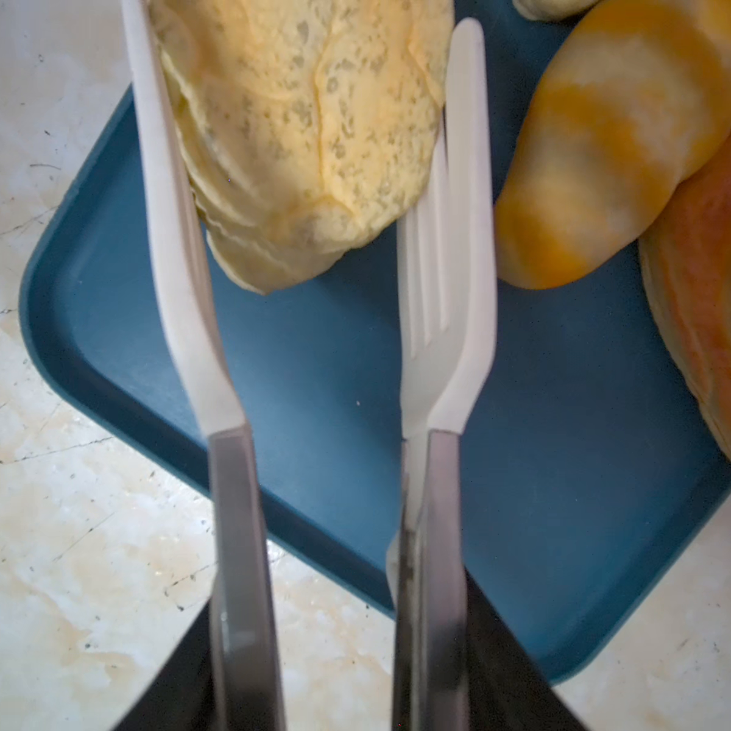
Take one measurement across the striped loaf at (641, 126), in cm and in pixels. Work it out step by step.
Actual size ≈ 5.6 cm
Opposite edges: (555, 54), (695, 170)
Apparent size = √((695 − 555)² + (170 − 54)²) = 182 px
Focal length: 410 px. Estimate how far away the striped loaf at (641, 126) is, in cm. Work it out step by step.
Depth = focal length × actual size ÷ apparent size = 410 × 5.6 ÷ 182 = 12.6 cm
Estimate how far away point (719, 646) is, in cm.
20.1
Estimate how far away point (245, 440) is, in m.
0.070
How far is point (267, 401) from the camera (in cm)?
16.1
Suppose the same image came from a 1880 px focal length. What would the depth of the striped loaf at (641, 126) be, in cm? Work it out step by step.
Depth = focal length × actual size ÷ apparent size = 1880 × 5.6 ÷ 182 = 57.8 cm
